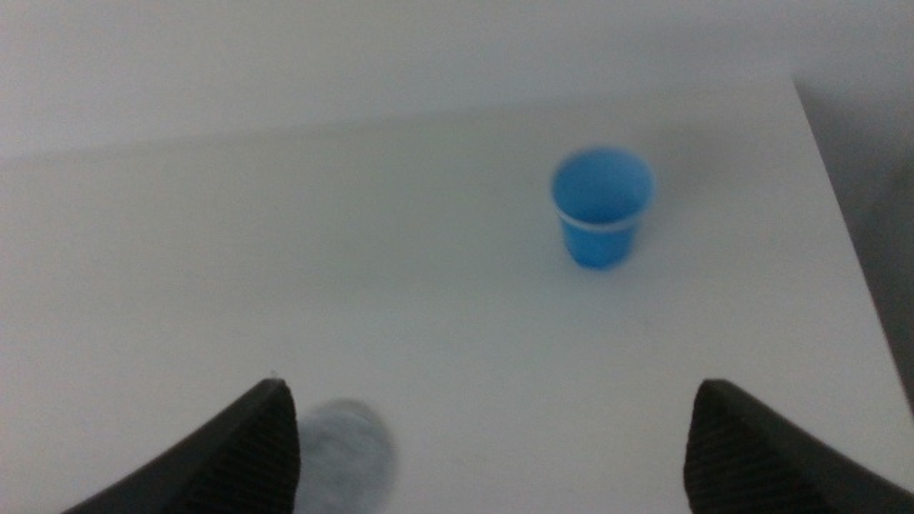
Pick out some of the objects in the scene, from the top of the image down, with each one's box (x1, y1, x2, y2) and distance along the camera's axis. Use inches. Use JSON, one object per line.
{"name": "blue plastic cup", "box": [551, 147, 656, 268], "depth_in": 18.7}
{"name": "gray round object", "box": [294, 400, 396, 514], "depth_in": 17.4}

